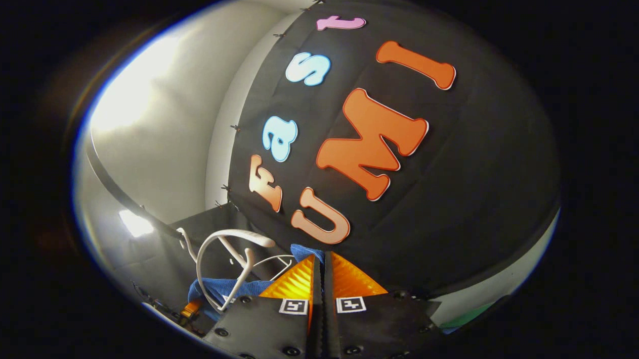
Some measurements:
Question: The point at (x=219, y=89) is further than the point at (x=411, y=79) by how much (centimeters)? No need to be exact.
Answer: 110 centimeters

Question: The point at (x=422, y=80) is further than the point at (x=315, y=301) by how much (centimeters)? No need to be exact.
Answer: 31 centimeters

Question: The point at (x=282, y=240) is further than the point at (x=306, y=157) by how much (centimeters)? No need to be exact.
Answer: 21 centimeters

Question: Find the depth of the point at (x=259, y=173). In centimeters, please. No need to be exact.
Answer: 92 centimeters

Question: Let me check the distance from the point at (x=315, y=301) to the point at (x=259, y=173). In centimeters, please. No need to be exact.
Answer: 94 centimeters

